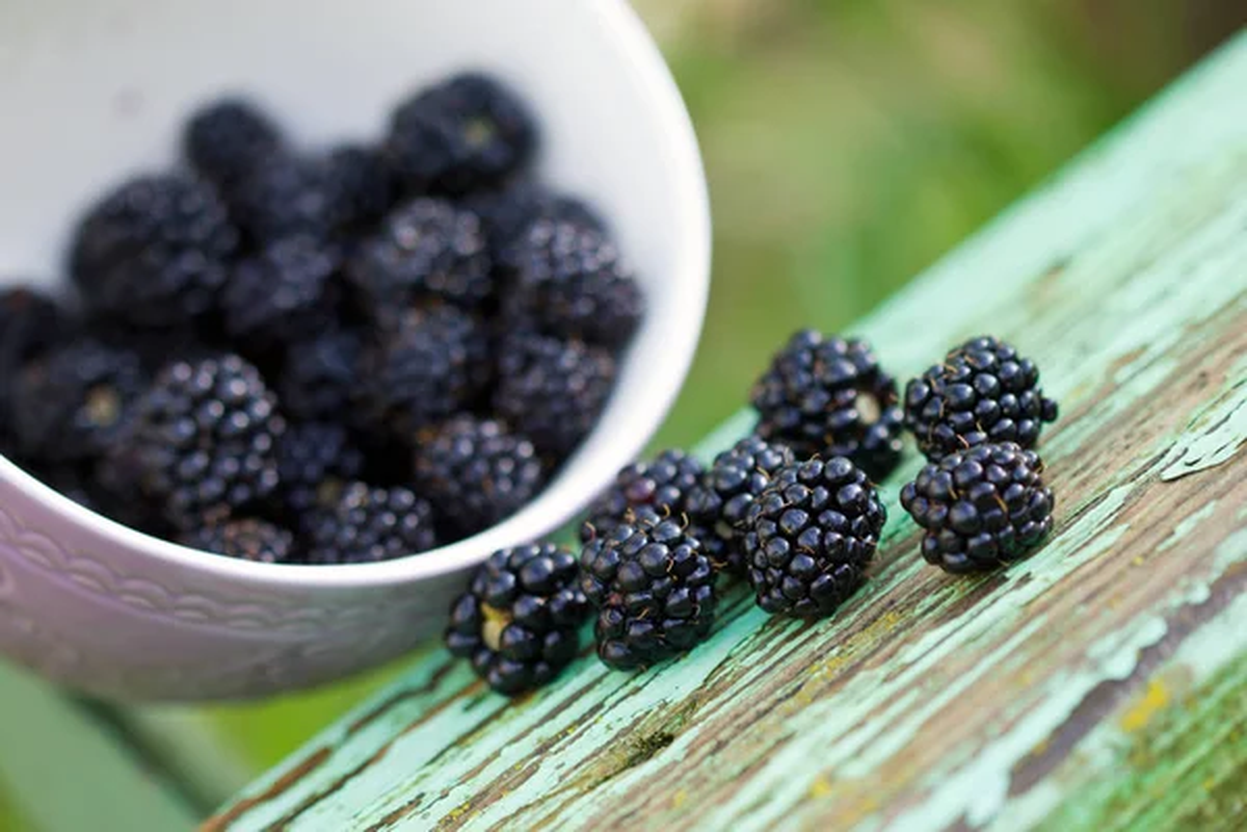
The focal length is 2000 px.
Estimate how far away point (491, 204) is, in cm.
31.8
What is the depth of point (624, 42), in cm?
30.3
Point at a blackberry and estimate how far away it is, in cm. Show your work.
Location: (206, 439)
Edge pixels: (183, 529), (227, 356)
Apparent size = sqrt((227 - 183)^2 + (529 - 356)^2) = 179 px
True size: about 2.5 cm
Depth = focal length * true size / apparent size = 2000 * 2.5 / 179 = 27.9 cm
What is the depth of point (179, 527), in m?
0.282
